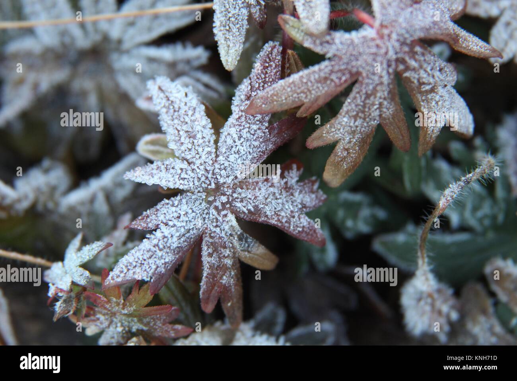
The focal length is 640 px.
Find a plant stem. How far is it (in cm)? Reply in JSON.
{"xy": [449, 199], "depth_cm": 11.6}
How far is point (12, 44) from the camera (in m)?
0.156
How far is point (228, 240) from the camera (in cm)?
11.6
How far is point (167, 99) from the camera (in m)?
0.117
